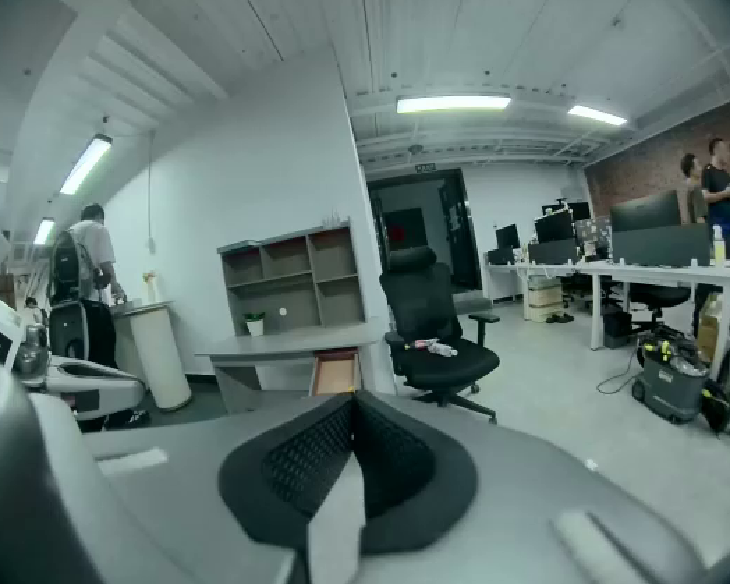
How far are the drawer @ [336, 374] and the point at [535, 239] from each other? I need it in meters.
2.77 metres
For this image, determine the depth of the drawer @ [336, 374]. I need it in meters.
0.91 metres
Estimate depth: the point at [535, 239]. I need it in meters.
2.19 metres
